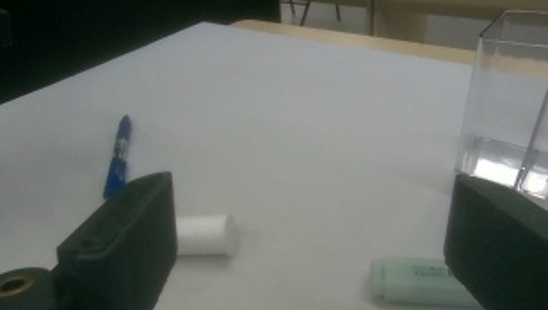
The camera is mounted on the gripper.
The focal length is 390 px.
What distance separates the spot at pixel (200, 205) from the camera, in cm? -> about 29.0 cm
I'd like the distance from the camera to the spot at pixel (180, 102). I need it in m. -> about 0.439 m
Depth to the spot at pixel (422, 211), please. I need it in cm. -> about 25.9 cm
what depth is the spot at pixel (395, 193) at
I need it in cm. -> about 27.7 cm
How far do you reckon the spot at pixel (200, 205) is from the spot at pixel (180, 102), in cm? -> about 18.4 cm
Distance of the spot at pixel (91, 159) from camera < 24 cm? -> no
